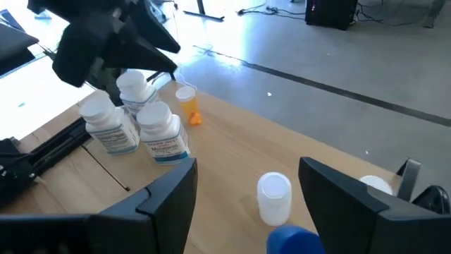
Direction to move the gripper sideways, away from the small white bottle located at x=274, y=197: left.
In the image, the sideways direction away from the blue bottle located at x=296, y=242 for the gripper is left.
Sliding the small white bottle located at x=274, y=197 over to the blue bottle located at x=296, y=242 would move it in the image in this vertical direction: down.
